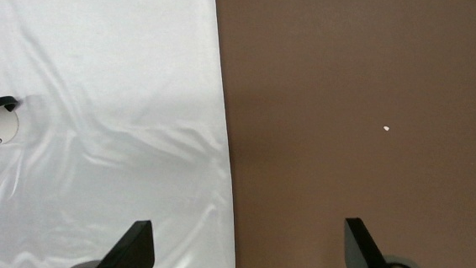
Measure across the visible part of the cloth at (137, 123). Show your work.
Actual size ≈ 40.8 cm
Opposite edges: (19, 123), (224, 123)
Apparent size = 224 − 19 = 205 px
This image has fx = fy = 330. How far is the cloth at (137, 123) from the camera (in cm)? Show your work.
Distance from the camera = focal length × actual size / apparent size = 330 × 40.8 / 205 = 65.7 cm
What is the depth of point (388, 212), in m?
0.64
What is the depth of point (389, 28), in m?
0.58
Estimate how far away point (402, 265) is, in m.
0.11
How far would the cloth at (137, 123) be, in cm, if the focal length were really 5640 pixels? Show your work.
Distance from the camera = focal length × actual size / apparent size = 5640 × 40.8 / 205 = 1122.5 cm
